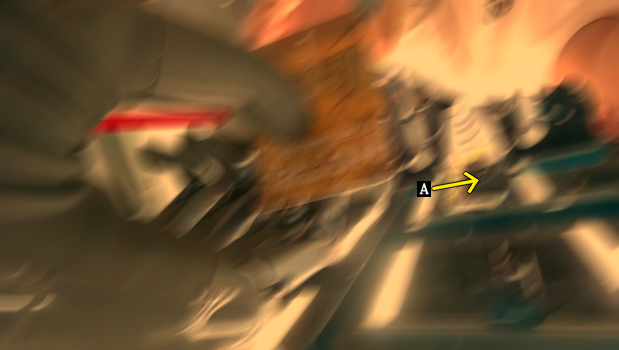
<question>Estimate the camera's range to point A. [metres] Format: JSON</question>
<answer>{"value_m": 1.87}</answer>
